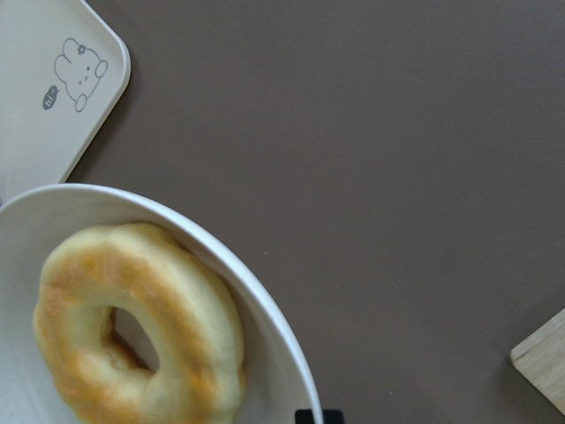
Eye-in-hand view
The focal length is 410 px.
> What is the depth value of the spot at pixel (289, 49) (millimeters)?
316 mm
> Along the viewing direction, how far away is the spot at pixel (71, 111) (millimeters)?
409 mm
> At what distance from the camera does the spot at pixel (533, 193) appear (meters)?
0.257 m
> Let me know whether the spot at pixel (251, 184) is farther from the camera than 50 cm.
nope
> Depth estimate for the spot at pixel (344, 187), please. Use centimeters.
30.4 cm
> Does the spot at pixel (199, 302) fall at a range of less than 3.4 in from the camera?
nope
